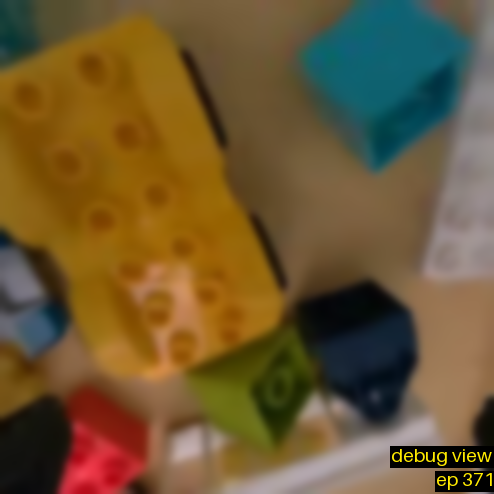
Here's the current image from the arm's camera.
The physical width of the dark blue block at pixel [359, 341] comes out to 3 centimetres.
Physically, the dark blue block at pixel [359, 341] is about 5 centimetres in length.
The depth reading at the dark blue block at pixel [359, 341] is 14 centimetres.
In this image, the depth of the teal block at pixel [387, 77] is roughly 12 centimetres.
